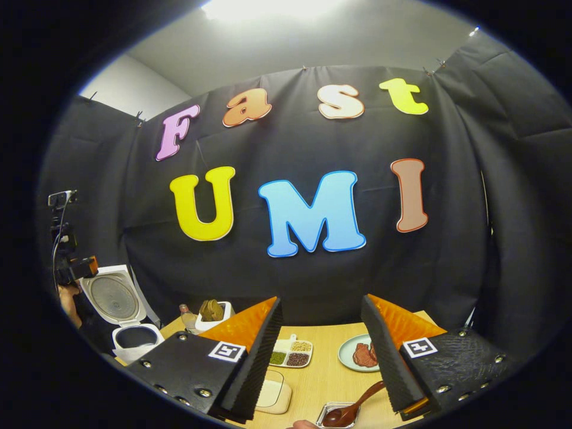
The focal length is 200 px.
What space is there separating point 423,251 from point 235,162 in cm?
82.4

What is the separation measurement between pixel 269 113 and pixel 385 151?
499 millimetres

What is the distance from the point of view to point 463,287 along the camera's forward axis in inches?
18.96

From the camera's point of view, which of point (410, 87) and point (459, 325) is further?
point (410, 87)

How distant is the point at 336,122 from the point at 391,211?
445 millimetres

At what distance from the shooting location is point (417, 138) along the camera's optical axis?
59.4 centimetres

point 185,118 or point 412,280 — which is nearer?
point 412,280

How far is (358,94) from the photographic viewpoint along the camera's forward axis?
2.136 feet

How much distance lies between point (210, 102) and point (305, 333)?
1229 millimetres

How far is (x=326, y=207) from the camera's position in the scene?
2.110 ft

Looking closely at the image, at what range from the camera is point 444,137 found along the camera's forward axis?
551 millimetres

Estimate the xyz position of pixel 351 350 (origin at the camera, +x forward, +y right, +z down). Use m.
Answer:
(0.421, 0.177, 0.478)

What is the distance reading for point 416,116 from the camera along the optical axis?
596mm

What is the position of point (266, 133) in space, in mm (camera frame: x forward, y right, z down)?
(696, -90, -359)

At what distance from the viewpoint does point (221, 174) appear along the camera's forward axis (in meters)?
0.712

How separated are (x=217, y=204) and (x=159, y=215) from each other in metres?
0.321

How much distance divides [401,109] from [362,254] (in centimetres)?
73.1

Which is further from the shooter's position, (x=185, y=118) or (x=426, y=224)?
(x=185, y=118)

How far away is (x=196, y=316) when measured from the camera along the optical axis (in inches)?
22.80

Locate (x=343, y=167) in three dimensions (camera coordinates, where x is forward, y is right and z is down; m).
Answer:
(0.643, 0.200, -0.191)

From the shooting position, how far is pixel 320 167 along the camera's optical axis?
65.7 cm
